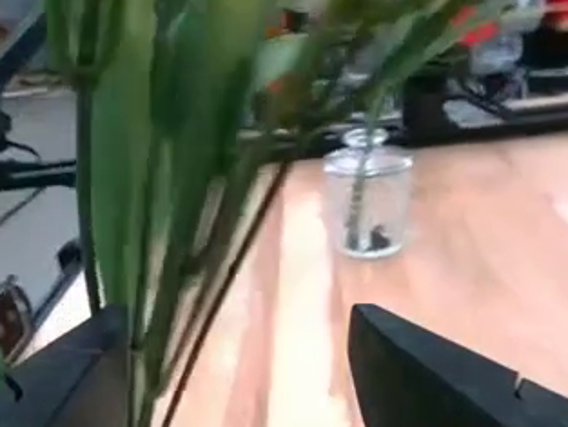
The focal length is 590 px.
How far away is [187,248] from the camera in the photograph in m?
0.117

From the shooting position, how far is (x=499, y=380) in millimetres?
78

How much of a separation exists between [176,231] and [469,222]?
471 mm

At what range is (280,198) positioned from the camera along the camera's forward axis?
0.668 meters

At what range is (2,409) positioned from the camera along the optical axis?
0.061 meters

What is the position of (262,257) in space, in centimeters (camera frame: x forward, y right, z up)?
(52.6, -2.1, -3.9)

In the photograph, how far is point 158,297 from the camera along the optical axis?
11.8 centimetres

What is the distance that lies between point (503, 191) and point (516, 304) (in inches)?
8.48

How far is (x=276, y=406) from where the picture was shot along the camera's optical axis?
0.336 m

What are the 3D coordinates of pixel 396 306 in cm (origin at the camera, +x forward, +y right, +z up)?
(42.7, 7.6, -6.5)

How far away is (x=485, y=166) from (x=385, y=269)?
0.265m

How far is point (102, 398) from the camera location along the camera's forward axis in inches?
3.09

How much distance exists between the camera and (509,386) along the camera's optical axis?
0.253 ft

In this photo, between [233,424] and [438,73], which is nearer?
[233,424]

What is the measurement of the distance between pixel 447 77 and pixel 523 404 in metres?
0.732

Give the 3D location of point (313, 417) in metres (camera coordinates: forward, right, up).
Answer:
(0.324, 0.015, -0.111)

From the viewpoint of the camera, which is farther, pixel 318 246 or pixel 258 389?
pixel 318 246

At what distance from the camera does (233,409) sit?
33.5cm

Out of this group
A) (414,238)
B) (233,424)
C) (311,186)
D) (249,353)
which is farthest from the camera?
(311,186)

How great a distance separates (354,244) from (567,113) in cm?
41.1

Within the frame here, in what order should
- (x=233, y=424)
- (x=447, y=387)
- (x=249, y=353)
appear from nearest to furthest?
(x=447, y=387), (x=233, y=424), (x=249, y=353)

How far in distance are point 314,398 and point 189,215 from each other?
0.249 meters
